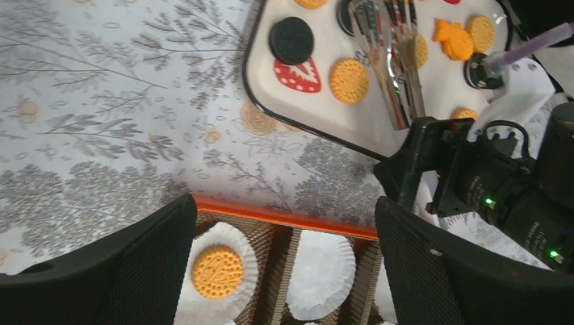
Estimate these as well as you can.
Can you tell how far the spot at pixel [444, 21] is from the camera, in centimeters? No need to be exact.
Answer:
43 cm
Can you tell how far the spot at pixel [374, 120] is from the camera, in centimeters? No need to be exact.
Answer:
40 cm
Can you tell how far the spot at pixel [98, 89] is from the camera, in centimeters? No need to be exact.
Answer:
29 cm
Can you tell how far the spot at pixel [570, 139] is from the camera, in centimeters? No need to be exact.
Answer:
20 cm
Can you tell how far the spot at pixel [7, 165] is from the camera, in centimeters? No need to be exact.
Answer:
27 cm
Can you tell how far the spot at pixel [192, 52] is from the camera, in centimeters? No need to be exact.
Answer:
32 cm
